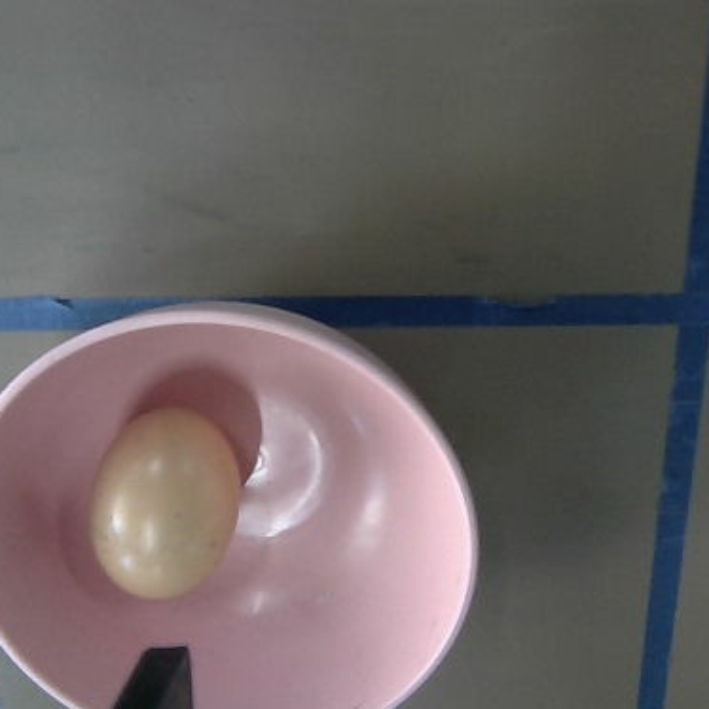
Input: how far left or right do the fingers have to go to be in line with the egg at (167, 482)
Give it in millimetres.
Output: Left 74 mm
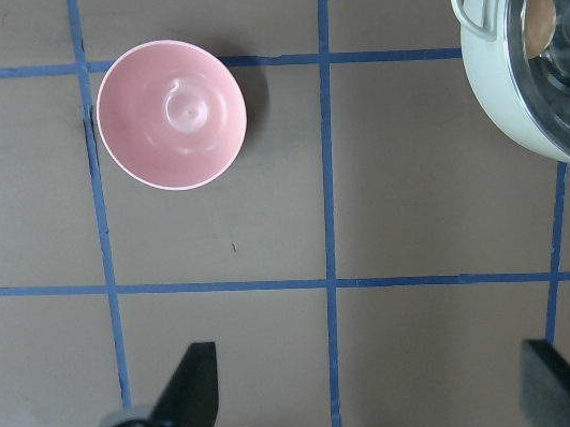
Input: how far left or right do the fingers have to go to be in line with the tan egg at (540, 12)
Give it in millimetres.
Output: Right 163 mm
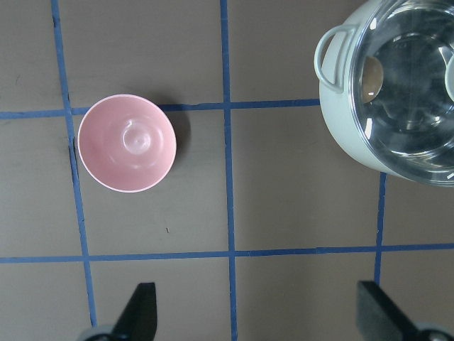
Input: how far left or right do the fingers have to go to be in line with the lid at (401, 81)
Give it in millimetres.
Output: Right 226 mm
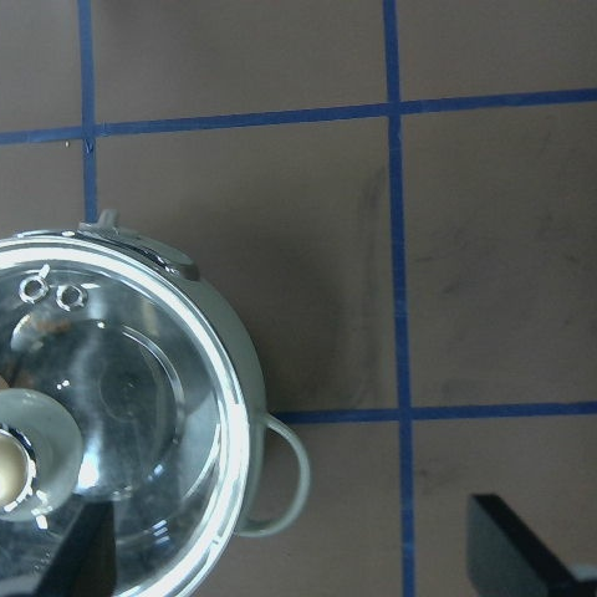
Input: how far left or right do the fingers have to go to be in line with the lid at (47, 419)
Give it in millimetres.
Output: Left 112 mm
